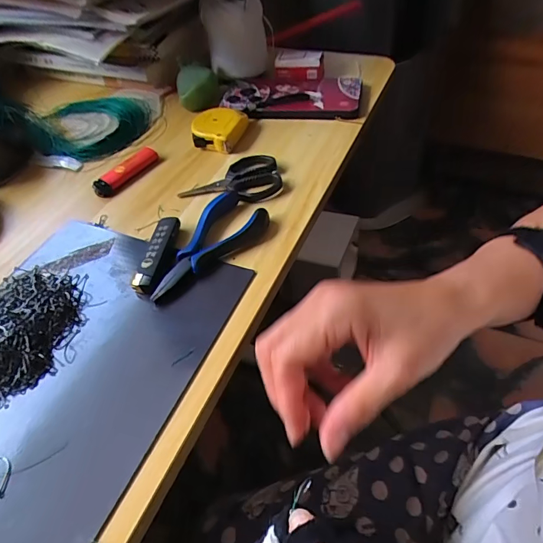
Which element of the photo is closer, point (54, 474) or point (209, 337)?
point (54, 474)

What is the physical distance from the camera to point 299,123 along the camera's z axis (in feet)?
1.550

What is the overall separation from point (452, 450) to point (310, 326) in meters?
0.339

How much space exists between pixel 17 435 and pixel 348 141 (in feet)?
1.275

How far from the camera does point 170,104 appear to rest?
0.531 metres

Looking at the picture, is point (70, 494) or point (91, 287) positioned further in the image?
point (91, 287)

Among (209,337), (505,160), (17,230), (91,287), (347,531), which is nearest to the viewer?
(209,337)

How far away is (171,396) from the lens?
10.75 inches

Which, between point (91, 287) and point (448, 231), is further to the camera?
point (448, 231)

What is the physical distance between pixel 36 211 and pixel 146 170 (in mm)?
116

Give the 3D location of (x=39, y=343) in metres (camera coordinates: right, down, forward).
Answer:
(-0.165, 0.051, 0.298)

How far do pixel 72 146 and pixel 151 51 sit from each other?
158mm

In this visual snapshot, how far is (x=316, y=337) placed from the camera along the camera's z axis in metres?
0.233

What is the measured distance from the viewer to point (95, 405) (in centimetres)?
27.6

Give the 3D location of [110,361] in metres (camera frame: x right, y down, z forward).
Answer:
(-0.115, 0.064, 0.297)

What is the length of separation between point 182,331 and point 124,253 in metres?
0.102

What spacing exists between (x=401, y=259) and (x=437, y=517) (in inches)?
42.36

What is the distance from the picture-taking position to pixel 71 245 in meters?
0.378

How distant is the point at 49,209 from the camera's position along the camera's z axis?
418 millimetres

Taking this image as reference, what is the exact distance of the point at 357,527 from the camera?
1.464 ft

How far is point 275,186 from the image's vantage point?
0.402 metres

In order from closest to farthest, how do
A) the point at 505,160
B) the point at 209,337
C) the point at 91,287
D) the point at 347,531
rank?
the point at 209,337 → the point at 91,287 → the point at 347,531 → the point at 505,160

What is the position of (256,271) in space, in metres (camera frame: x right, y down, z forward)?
(-0.012, 0.000, 0.338)
